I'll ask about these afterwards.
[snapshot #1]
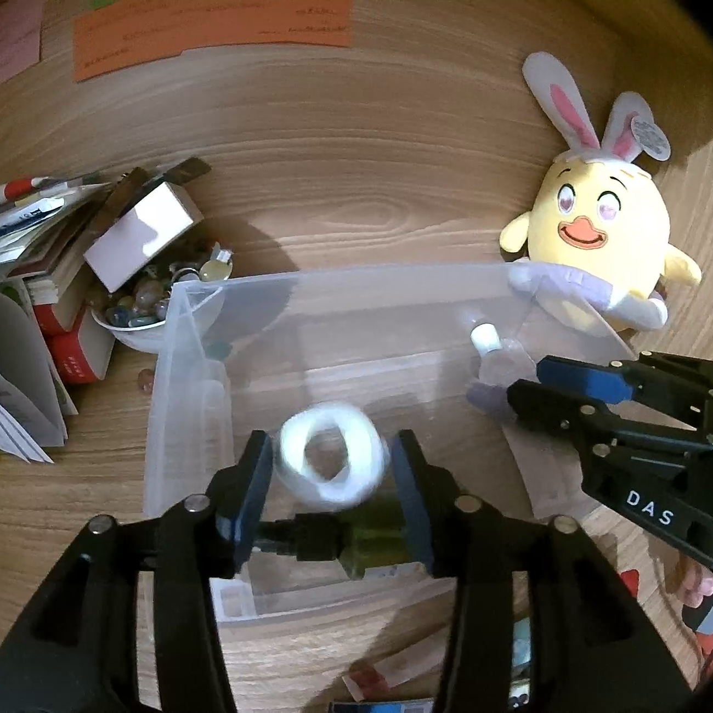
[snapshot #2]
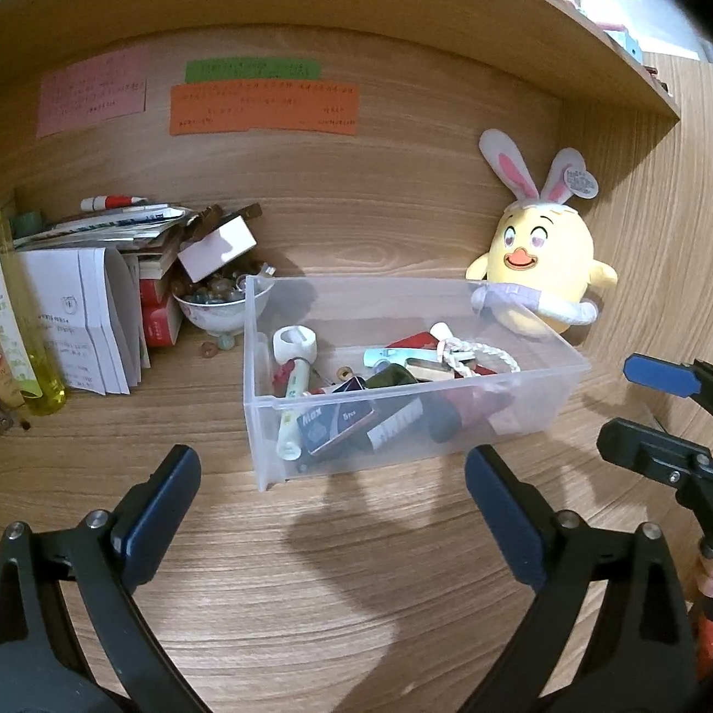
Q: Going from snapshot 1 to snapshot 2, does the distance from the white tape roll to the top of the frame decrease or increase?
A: Decrease.
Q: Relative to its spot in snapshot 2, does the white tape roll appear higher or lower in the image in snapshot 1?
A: Lower.
